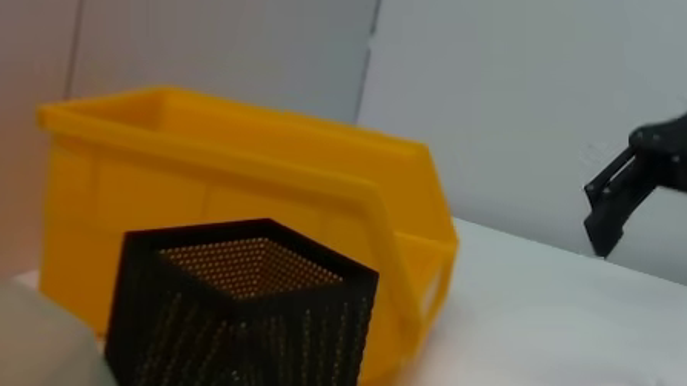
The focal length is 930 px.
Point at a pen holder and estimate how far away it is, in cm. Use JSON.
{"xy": [240, 322], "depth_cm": 31.5}
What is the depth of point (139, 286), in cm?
34.6
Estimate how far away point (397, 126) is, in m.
0.929
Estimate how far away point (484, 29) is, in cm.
89.8
